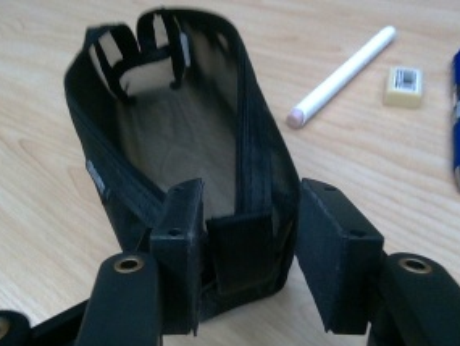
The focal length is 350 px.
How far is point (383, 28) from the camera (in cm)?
31.9
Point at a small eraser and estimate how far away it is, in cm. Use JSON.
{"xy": [402, 96], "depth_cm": 24.0}
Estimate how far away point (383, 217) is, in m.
0.191
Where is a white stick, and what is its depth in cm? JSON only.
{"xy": [336, 81], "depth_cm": 25.6}
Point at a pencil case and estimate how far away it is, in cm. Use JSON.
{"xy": [175, 123], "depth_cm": 24.9}
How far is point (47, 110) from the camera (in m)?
0.286
